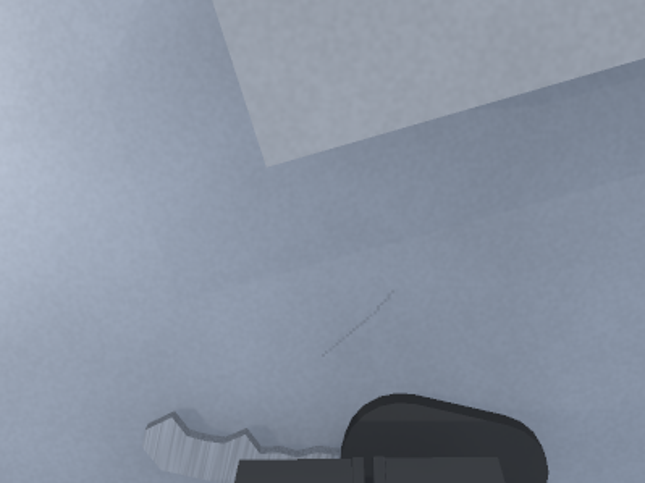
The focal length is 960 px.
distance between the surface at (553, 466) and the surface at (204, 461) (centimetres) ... 4.6
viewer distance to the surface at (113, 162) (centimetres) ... 11.6
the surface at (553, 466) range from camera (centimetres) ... 12.5
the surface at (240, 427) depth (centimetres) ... 12.5
